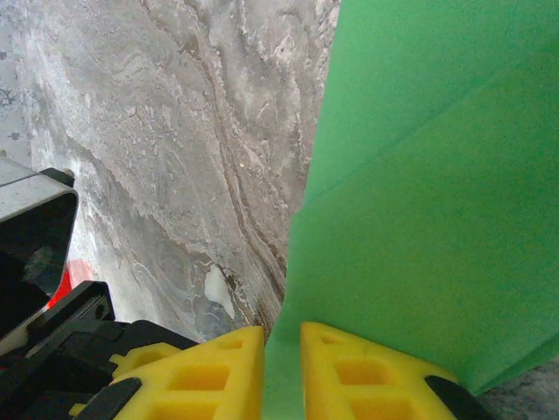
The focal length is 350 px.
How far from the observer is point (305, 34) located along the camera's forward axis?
3.27 inches

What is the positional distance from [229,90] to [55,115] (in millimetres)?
300

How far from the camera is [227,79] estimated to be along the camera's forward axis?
10.9 centimetres

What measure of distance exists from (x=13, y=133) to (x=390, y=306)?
2.143ft

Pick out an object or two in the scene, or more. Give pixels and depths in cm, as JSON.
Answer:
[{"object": "paper", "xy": [438, 173], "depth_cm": 6.0}]

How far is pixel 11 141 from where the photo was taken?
0.535 metres

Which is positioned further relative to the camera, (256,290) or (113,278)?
(113,278)

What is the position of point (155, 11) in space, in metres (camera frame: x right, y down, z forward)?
(-0.050, -0.080, 0.139)

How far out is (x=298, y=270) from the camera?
9.0cm

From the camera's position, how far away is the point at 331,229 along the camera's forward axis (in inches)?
3.10

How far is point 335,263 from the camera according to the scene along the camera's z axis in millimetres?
80

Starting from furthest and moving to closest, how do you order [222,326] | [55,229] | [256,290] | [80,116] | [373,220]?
[80,116] → [222,326] → [256,290] → [55,229] → [373,220]

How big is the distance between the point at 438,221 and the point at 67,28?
291 millimetres

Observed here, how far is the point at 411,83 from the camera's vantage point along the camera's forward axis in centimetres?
6.2

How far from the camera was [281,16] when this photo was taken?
0.088m

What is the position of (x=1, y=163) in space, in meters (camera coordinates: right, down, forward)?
(-0.071, -0.012, 0.087)

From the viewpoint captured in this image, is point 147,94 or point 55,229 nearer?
point 55,229

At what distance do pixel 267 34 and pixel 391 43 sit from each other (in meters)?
0.041
